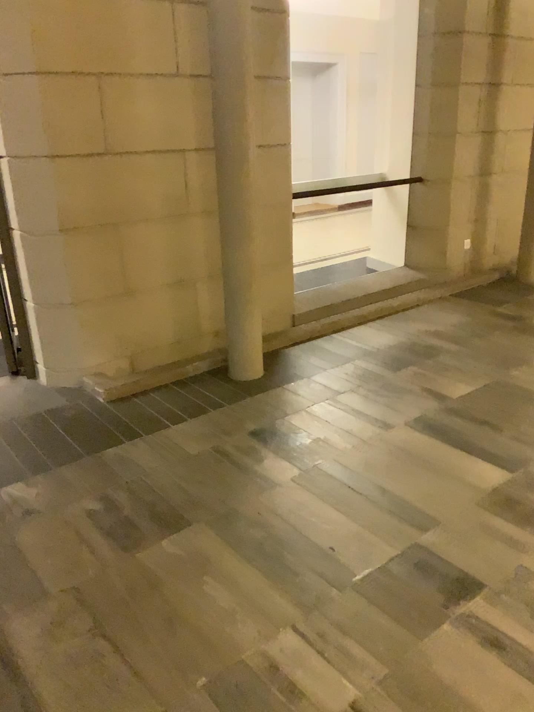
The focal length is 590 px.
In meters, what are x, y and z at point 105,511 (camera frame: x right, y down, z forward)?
(-0.64, 0.66, 2.37)

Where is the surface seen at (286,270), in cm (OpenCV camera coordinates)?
(16, -59, 444)

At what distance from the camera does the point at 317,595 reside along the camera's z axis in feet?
6.32

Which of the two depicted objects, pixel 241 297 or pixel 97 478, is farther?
pixel 241 297

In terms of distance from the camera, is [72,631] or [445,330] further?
[445,330]

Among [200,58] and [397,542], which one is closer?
[397,542]

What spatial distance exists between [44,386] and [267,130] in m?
2.17

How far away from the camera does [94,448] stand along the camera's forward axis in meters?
2.85

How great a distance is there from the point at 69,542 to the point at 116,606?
400 millimetres

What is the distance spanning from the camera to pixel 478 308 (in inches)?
188

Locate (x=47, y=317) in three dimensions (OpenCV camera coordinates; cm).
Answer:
(-127, -18, 343)

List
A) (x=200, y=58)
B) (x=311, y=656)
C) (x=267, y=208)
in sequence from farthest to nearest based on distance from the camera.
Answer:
1. (x=267, y=208)
2. (x=200, y=58)
3. (x=311, y=656)

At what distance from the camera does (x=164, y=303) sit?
12.4ft

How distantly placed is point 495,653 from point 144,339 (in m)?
2.68

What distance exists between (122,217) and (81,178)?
12.7 inches

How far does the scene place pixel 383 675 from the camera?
5.40 feet

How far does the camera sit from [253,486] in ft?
8.28

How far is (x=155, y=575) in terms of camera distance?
6.63 feet

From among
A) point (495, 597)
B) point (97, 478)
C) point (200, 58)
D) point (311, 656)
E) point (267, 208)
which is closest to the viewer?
point (311, 656)

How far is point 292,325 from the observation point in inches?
170

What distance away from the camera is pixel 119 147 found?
3.31m

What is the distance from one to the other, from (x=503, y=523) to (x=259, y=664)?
3.62 feet

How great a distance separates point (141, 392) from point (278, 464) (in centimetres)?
114
